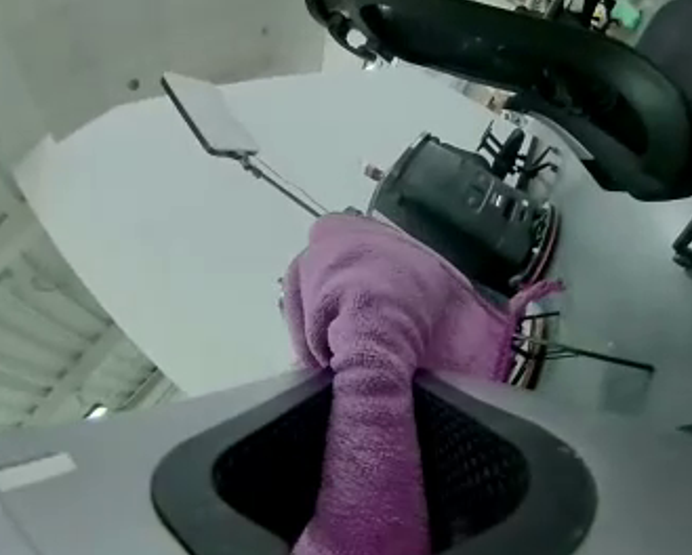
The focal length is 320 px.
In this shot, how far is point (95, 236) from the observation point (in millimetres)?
1176

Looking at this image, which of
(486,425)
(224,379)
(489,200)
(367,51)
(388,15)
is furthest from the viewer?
(489,200)

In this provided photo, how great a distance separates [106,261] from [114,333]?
2.27 m

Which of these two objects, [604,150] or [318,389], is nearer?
[318,389]

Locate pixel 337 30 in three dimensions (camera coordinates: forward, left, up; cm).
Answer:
(56.9, 2.9, 53.9)

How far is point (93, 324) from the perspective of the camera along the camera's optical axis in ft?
8.77

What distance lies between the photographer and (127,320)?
101.4 cm

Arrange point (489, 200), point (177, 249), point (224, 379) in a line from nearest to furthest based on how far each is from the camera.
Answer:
point (224, 379)
point (177, 249)
point (489, 200)

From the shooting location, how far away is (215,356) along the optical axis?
100.1 cm

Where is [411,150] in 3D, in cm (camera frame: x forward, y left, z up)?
(173.8, -38.2, 74.6)

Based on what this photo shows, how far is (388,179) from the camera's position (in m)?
1.68

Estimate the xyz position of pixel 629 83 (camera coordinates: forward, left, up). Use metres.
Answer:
(0.288, -0.399, 0.255)

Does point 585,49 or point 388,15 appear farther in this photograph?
point 388,15

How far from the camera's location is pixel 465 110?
2.98 m

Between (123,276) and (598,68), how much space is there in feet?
4.86

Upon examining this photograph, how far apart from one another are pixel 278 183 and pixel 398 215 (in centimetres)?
85.6

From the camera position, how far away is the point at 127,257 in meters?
1.16

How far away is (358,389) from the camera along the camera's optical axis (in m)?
0.10

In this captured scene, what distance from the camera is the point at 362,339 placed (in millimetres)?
103

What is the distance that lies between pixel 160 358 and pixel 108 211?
0.81 m

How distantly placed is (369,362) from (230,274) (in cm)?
120.5

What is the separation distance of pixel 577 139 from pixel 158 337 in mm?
1269

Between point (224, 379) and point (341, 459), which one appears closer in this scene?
point (341, 459)
